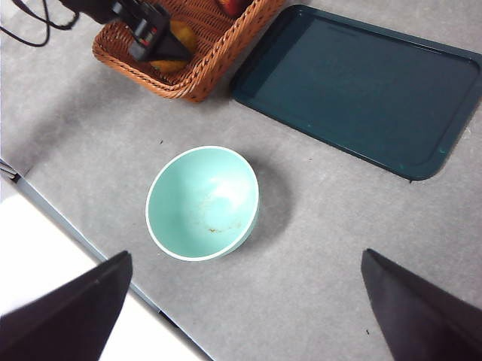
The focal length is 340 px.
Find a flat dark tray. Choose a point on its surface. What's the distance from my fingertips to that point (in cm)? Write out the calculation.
Where the fingertips would meet: at (249, 260), depth ≈ 12.3 cm
Flat dark tray: at (361, 86), depth ≈ 39.5 cm
Ahead = object depth − fingertip depth = 39.5 − 12.3 = 27.2 cm
Right of the fingertips ≈ 13.2 cm
Down from the fingertips ≈ -13.8 cm
Total distance = √(ahead² + right² + down²) = √(27.2² + 13.2² + (-13.8)²) = 33.2 cm
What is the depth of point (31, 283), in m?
0.419
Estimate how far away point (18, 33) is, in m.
0.645
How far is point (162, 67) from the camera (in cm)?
46.2
